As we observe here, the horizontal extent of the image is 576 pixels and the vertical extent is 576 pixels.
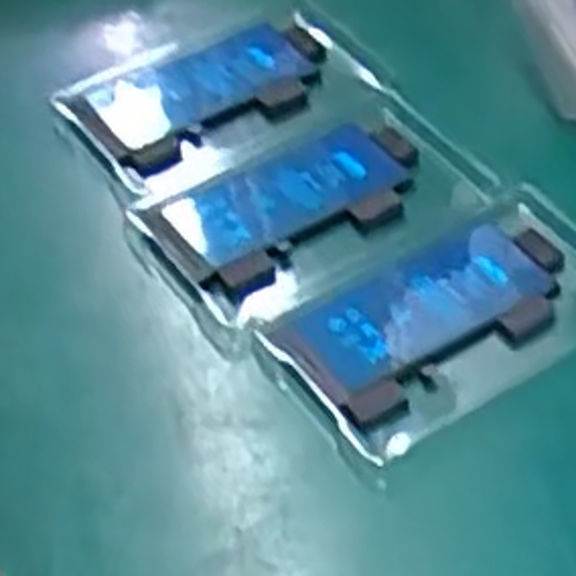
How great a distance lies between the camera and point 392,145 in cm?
52.8

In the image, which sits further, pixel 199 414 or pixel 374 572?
pixel 199 414

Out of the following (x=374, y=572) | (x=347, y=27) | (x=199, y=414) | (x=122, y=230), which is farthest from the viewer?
(x=347, y=27)

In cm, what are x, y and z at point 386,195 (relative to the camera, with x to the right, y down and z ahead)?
(3.8, -3.5, 50.3)

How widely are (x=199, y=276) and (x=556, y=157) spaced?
0.151 m

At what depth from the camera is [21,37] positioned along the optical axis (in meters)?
0.590

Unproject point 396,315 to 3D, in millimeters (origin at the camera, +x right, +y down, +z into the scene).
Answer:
(39, 10, 466)

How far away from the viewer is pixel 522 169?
20.07 inches

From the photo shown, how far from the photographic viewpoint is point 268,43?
58.3cm

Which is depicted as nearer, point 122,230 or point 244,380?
point 244,380

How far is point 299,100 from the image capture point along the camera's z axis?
0.555 metres

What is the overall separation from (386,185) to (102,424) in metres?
0.146

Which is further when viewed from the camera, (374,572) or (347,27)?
(347,27)

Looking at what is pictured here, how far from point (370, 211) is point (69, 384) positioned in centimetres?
13.1

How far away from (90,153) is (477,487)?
0.227 metres

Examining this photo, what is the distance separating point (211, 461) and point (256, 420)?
0.068ft

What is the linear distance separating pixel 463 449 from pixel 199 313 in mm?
113

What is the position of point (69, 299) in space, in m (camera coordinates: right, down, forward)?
(-0.080, 0.005, 0.487)

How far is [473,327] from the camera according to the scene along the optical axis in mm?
458

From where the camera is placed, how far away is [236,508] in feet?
1.370

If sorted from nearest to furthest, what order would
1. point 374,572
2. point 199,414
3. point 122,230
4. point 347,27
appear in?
point 374,572
point 199,414
point 122,230
point 347,27

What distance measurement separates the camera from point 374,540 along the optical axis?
1.327 ft

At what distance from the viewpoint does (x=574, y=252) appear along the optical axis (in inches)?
18.69
